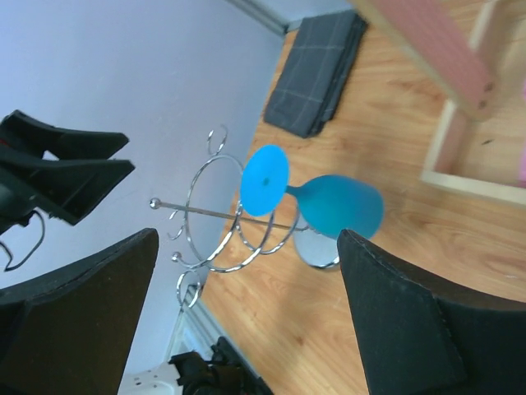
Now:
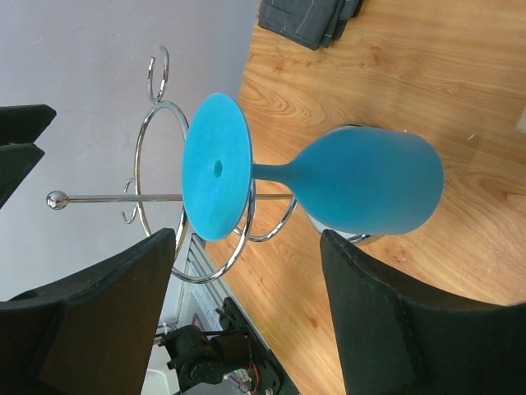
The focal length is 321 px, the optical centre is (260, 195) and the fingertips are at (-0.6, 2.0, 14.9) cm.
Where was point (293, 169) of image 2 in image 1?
[304, 189]
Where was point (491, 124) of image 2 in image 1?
[413, 184]
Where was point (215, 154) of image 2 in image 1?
[265, 174]
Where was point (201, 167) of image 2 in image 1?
[255, 181]
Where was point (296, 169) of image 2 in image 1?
[305, 190]
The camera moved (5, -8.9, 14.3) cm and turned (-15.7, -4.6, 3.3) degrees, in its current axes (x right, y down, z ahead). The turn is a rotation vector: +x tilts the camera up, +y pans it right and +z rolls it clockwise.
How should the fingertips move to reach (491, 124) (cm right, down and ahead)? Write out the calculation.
In image 1: (413, 184)
Lens distortion: small
Corrected for the turn = (413, 184) rotated by (15.7, 4.6, -3.3) degrees = (452, 79)
Disparity in y = 79 - 124 = -45 px
Pixels from centre = 79 - 195 = -116 px
Depth = (focal length * move down - pixels from centre * move ahead) / disparity = (321 * (-8.9) - (-116) * 14.3) / (-45) = (-2856.9 - (-1658.8)) / (-45) = -1198.1 / (-45) = 26.6 cm
Right of the camera: about 19.4 cm
Down from the camera: about -6.0 cm
From the fingertips = (right, down, depth) - fingertips = (19.4, -6.0, 26.6) - (-0.6, 2.0, 14.9) = (20.0, -8.0, 11.7) cm
Between the fingers? no
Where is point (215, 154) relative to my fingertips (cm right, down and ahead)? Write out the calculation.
In image 1: (265, 174)
Lens distortion: small
Corrected for the turn = (265, 174) rotated by (15.7, 4.6, -3.3) degrees = (288, 80)
Disparity in y = 80 - 154 = -74 px
Pixels from centre = 80 - 195 = -115 px
Depth = (focal length * move down - pixels from centre * move ahead) / disparity = (321 * (-8.9) - (-115) * 14.3) / (-74) = (-2856.9 - (-1644.5)) / (-74) = -1212.4 / (-74) = 16.4 cm
Right of the camera = (x - centre x) * depth / focal length = (215 - 260) * 16.4 / 321 = -2.3 cm
Down from the camera = (y - centre y) * depth / focal length = (154 - 195) * 16.4 / 321 = -2.1 cm
From the fingertips = (right, down, depth) - fingertips = (-2.3, -2.1, 16.4) - (-0.6, 2.0, 14.9) = (-1.7, -4.1, 1.5) cm
Between the fingers? no
